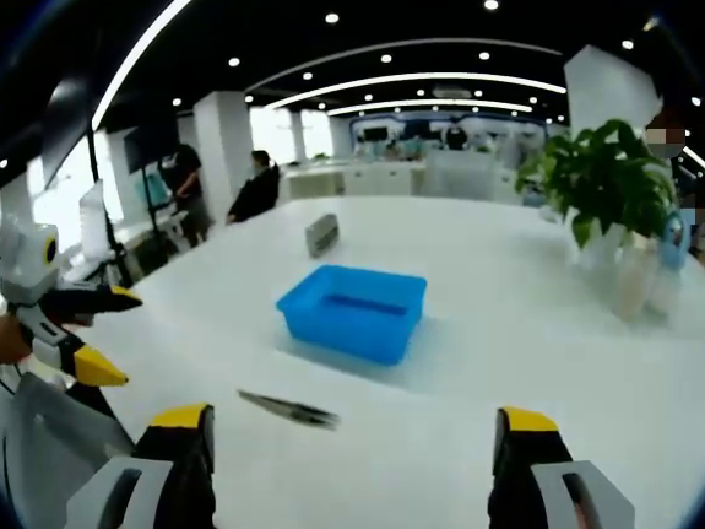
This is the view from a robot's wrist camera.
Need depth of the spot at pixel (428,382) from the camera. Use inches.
9.9 in.
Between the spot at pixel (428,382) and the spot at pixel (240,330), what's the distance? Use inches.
11.0 in.
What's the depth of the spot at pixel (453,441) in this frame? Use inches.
7.2 in.
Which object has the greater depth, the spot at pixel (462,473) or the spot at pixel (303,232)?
The spot at pixel (303,232).
